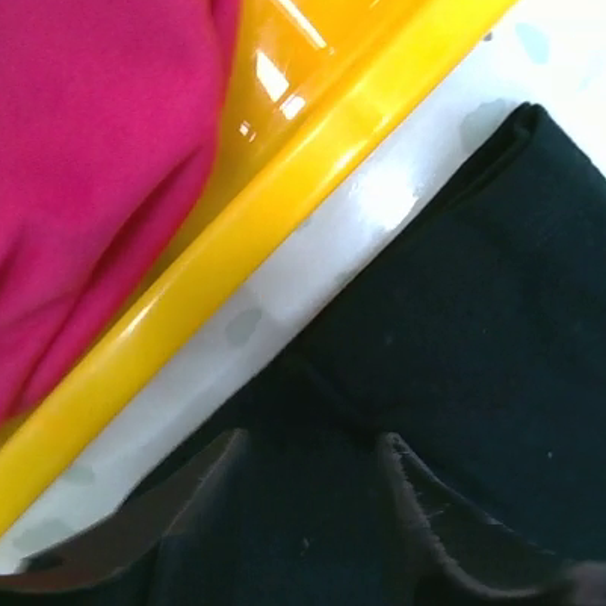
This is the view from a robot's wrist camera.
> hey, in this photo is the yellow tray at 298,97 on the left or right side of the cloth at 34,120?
right
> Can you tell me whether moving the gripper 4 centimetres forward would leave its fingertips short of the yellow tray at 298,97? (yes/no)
yes
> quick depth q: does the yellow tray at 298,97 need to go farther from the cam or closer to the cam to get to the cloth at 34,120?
closer
